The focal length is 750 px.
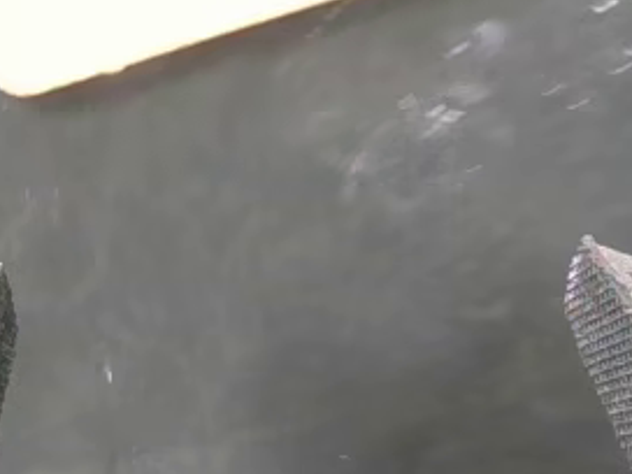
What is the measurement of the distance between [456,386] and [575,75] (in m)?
0.185

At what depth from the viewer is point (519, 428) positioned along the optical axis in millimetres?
293

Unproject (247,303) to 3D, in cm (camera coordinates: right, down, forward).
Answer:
(-3.1, 3.0, 33.0)

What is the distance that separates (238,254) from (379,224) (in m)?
0.067

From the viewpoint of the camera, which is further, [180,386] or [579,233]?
[579,233]

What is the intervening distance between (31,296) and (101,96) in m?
0.129

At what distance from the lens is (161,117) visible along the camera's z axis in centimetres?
39.9

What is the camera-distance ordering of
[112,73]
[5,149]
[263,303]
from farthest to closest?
[112,73], [5,149], [263,303]

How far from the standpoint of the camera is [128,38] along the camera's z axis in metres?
0.434

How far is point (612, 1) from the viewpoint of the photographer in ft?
1.408

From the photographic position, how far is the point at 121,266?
344mm

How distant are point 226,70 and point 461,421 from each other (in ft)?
0.751

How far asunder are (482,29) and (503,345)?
0.190m

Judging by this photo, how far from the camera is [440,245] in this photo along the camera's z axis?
0.344 m

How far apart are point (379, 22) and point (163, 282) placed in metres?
0.199

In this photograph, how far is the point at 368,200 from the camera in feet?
1.186

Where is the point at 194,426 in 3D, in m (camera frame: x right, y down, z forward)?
(-0.050, 0.077, 0.297)

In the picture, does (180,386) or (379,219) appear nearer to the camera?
(180,386)

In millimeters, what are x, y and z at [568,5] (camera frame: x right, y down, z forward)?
(132, -122, 430)

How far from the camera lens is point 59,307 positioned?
332 mm

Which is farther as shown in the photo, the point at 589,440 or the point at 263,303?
the point at 263,303

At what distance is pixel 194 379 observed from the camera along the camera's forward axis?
309 millimetres

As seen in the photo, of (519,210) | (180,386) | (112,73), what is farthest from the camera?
(112,73)
